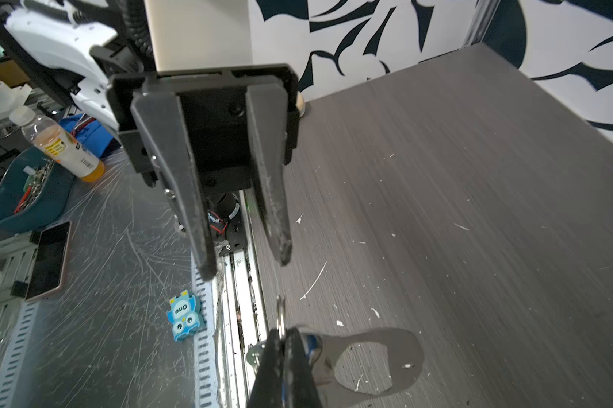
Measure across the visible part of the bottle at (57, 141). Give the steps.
True size ≈ 6.4 cm
Opposite edges: (48, 155), (65, 131)
Size in pixels = √((65 − 48)² + (155 − 131)²) = 29 px
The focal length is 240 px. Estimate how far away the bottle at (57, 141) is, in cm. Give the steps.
Distance = focal length × true size ÷ size in pixels = 240 × 6.4 ÷ 29 = 53.0 cm
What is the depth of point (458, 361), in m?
0.346
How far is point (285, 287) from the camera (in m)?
0.439
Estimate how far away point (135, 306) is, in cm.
46.6
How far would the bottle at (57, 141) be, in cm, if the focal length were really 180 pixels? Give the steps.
Distance = focal length × true size ÷ size in pixels = 180 × 6.4 ÷ 29 = 39.7 cm
